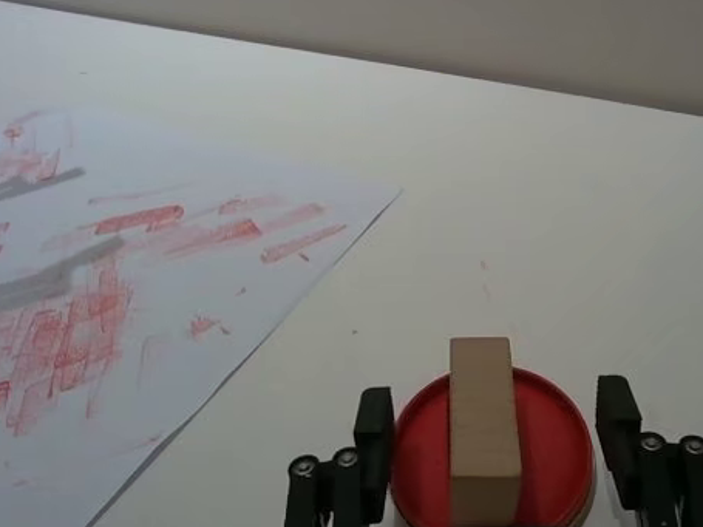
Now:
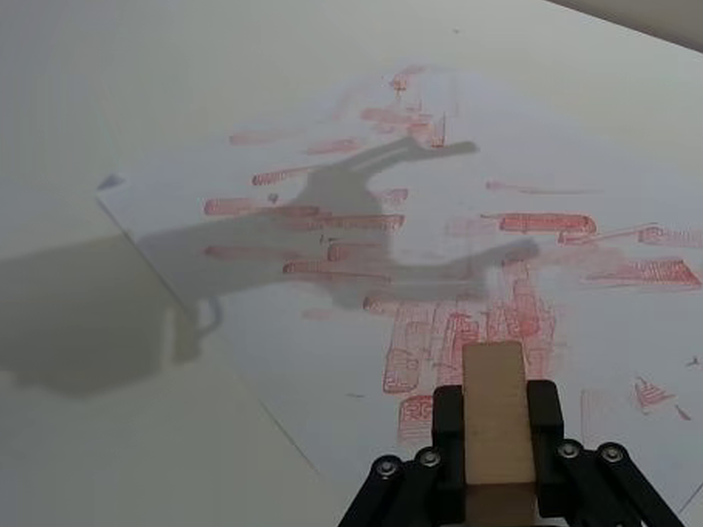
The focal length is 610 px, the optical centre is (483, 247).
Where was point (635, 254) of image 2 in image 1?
[212, 224]
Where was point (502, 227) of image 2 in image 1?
[98, 232]
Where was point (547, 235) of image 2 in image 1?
[138, 229]
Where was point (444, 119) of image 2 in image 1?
[58, 154]
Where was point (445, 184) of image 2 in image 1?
[48, 209]
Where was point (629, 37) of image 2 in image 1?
[246, 49]
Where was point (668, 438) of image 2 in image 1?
[210, 351]
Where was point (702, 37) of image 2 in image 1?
[304, 37]
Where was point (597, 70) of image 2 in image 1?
[211, 82]
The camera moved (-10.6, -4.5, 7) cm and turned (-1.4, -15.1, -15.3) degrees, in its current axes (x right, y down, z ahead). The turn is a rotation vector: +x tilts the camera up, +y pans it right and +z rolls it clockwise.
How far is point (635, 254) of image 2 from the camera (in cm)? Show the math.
Same point in image 1: (212, 224)
Lens distortion: small
With the camera's turn undone = (212, 224) rotated by (1.4, 15.1, 15.3) degrees = (402, 166)
Shift in x = 402 - 635 = -233 px
Pixels from centre = 402 - 483 = -81 px
Depth = (focal length * move right - pixels from centre * move ahead) / shift = (610 * (-10.6) - (-81) * 7) / (-233) = (-6466 - (-567)) / (-233) = -5899 / (-233) = 25.3 cm
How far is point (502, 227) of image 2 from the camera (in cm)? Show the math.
Same point in image 1: (98, 232)
Lens distortion: small
With the camera's turn undone = (98, 232) rotated by (1.4, 15.1, 15.3) degrees = (309, 150)
Shift in x = 309 - 502 = -193 px
Pixels from centre = 309 - 483 = -174 px
Depth = (focal length * move right - pixels from centre * move ahead) / shift = (610 * (-10.6) - (-174) * 7) / (-193) = (-6466 - (-1218)) / (-193) = -5248 / (-193) = 27.2 cm
